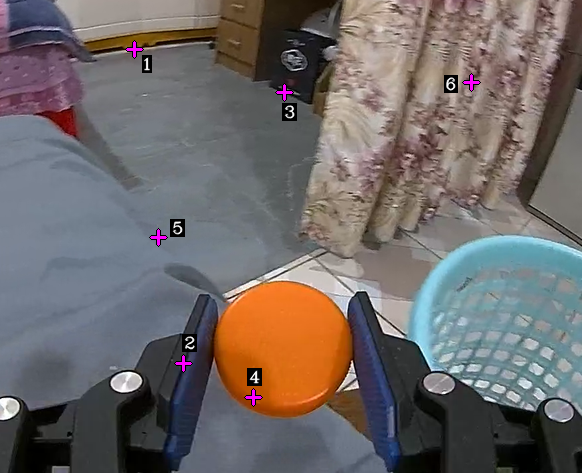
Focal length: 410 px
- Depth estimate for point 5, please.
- 274 millimeters
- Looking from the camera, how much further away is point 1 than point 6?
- 1438 millimeters
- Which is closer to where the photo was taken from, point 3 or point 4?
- point 4
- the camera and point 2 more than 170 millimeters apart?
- no
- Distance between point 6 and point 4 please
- 960 millimeters
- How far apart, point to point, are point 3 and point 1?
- 1133 millimeters
